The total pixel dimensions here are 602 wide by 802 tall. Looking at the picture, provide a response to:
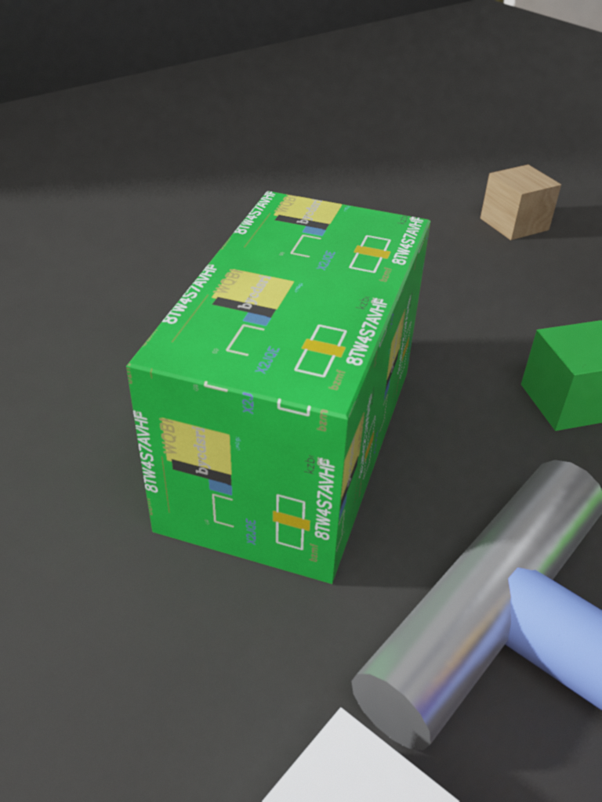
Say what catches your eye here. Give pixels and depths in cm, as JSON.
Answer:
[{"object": "box", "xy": [279, 381], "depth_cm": 21.8}, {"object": "block", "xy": [567, 374], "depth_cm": 30.4}]

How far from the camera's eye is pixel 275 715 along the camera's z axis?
0.22 meters

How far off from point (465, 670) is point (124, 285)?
262mm

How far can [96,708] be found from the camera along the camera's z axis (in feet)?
0.74

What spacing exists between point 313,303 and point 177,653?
0.389ft

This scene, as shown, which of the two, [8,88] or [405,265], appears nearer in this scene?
[405,265]

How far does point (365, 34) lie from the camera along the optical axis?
0.72 m

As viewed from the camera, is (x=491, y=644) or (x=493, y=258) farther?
(x=493, y=258)

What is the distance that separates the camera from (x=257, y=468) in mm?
233

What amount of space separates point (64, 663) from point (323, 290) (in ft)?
0.47

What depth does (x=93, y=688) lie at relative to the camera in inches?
9.01

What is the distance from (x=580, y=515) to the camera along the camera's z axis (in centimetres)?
25.6

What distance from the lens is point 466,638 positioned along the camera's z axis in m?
0.22

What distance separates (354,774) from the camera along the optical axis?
0.619 feet

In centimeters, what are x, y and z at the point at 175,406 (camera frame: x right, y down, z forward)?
(-3.7, 0.2, 22.7)

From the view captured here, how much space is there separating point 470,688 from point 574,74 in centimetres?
60.0

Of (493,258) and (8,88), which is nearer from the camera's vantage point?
(493,258)

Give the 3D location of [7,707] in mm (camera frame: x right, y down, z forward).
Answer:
(-86, 90, 224)
